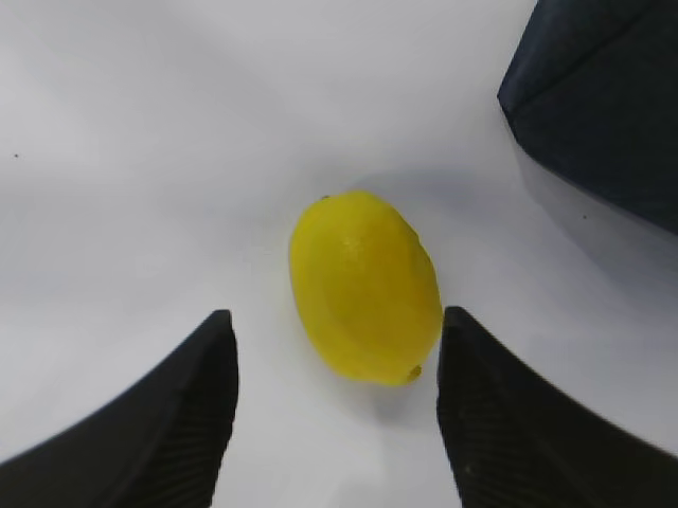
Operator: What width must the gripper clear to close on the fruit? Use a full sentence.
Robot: The fruit is approximately 5.1 cm in width.
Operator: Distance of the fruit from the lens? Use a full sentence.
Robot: From where the picture was taken, the fruit is about 16.8 cm away.
